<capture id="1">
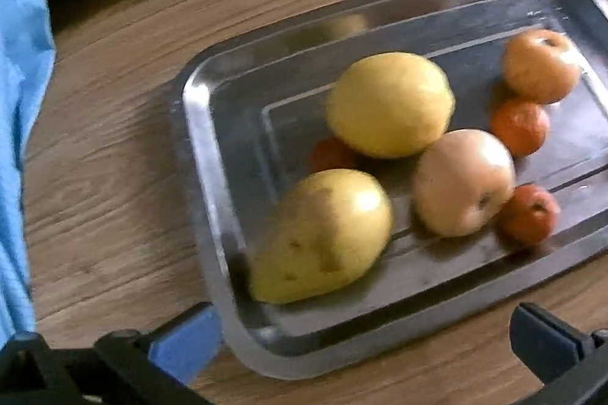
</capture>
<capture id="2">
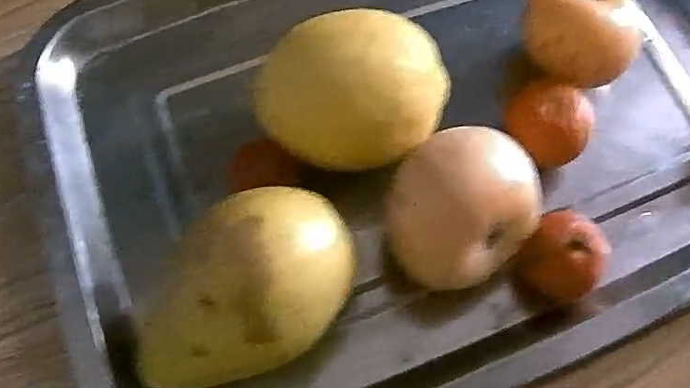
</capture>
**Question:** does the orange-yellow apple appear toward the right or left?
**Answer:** Right

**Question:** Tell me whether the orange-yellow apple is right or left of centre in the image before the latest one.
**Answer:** Right

